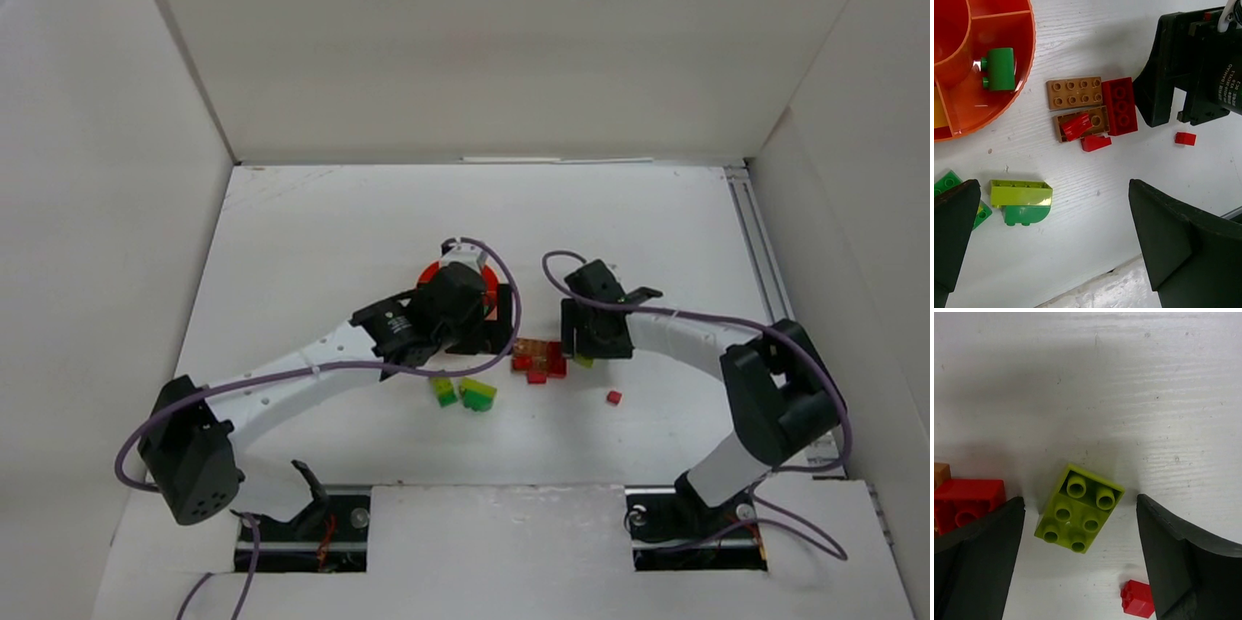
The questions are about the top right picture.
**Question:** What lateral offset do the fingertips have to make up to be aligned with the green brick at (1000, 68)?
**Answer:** left: 0.04 m

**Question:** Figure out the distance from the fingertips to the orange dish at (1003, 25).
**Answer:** about 0.12 m

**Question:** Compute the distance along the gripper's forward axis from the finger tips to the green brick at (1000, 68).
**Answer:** about 0.09 m

